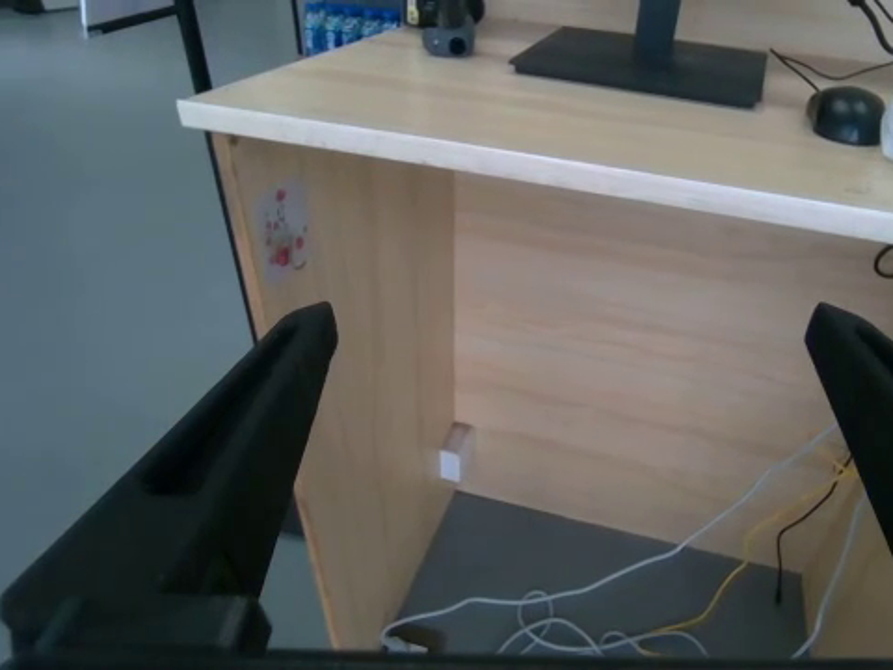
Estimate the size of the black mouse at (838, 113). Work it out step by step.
True size: about 5.3 cm
Endpoints: (806, 108), (880, 120)
Size in the image = sqrt((880 - 806)^2 + (120 - 108)^2) = 75 px
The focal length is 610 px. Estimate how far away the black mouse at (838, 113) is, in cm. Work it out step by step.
Distance from the camera = focal length * true size / size in the image = 610 * 5.3 / 75 = 43.1 cm
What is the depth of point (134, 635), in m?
0.06
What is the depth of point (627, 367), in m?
0.95
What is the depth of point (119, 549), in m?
0.07
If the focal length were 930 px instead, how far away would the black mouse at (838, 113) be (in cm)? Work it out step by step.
Distance from the camera = focal length * true size / size in the image = 930 * 5.3 / 75 = 65.7 cm
